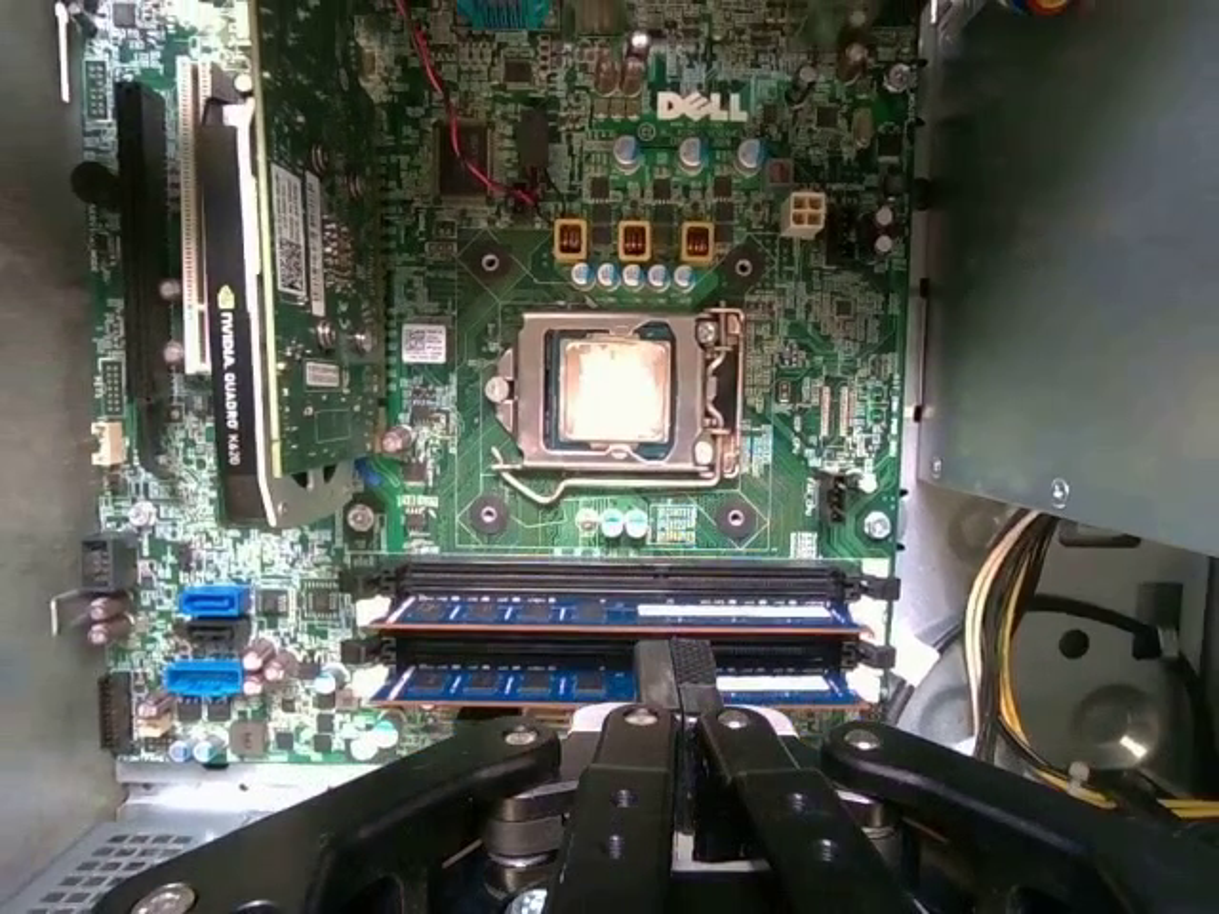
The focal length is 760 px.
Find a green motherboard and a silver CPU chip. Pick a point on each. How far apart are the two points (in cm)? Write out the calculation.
Green motherboard: at (581, 290), depth ≈ 22.3 cm
Silver CPU chip: at (616, 381), depth ≈ 22.2 cm
Difference in the image plane ≈ 2.9 cm
Depth difference = 22.3 - 22.2 = 0.1 cm
Distance = sqrt(difference in the image plane^2 + depth difference^2) = sqrt(2.9^2 + 0.1^2) = 2.9 cm
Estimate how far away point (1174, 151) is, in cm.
13.2
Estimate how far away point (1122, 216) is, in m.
0.145
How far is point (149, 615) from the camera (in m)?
0.231
